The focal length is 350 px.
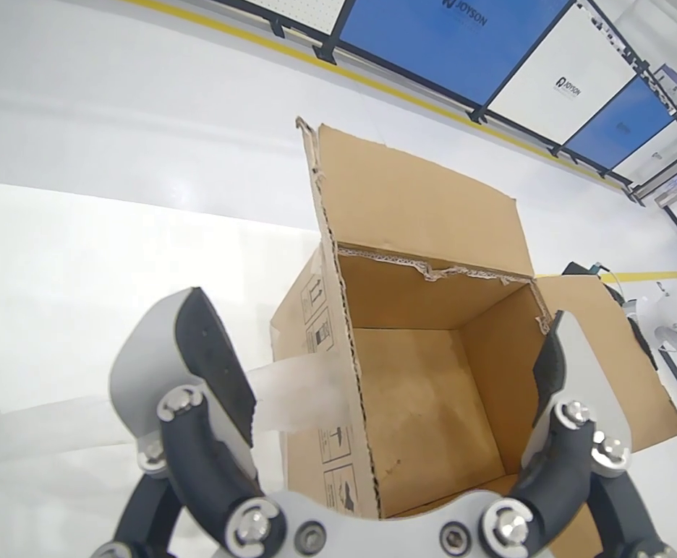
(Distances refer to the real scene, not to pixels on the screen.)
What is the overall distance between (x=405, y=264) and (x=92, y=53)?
66.60 inches

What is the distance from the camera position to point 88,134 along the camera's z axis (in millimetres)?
1201

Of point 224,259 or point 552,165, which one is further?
point 552,165

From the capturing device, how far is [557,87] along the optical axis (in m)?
2.86

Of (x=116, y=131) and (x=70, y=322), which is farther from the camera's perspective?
(x=116, y=131)

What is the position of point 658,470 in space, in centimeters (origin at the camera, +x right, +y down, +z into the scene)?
(178.2, 107.7, 159.7)

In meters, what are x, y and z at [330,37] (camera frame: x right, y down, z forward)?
(-0.050, -1.484, 2.167)

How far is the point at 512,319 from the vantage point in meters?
0.44

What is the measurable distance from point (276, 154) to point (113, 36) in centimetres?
80.2

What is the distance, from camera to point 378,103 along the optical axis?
89.21 inches

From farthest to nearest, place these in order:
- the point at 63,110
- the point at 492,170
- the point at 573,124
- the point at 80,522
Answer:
the point at 573,124
the point at 492,170
the point at 63,110
the point at 80,522

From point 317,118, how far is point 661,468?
2.73 m

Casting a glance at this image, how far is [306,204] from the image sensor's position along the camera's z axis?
58.01 inches

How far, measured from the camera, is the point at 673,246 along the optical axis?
170.89 inches

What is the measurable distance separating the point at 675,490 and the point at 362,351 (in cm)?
244.6

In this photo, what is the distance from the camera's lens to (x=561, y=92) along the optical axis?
2.93m

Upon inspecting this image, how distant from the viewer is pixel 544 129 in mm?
3305

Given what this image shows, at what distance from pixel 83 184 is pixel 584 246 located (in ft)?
10.72

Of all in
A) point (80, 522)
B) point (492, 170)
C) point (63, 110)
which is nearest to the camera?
point (80, 522)

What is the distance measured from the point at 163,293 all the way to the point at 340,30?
234.1 centimetres

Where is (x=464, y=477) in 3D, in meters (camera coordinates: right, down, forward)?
(0.157, 0.251, 0.405)

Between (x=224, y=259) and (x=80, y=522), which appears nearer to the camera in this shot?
(x=80, y=522)

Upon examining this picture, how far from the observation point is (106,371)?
32.7cm
